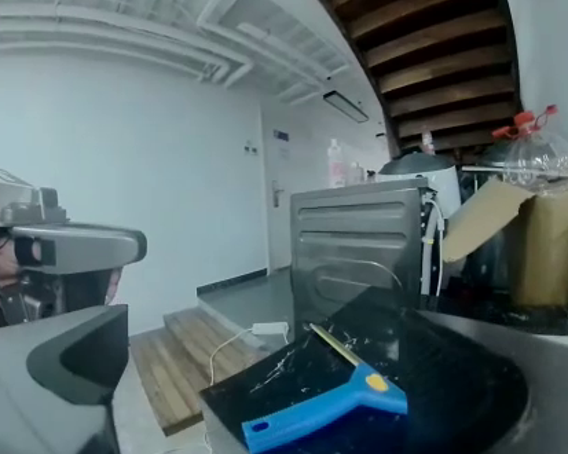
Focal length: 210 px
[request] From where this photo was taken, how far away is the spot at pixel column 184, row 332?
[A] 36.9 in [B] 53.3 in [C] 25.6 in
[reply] B
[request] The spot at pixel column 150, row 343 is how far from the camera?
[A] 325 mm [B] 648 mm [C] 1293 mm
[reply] C
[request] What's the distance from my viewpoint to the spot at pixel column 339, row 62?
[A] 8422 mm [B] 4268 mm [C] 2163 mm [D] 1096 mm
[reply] C
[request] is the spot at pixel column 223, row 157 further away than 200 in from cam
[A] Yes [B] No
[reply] B
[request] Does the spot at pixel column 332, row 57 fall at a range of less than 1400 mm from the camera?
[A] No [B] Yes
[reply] A
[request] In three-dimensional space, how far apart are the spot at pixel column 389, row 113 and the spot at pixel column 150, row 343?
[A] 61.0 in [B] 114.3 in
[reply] B
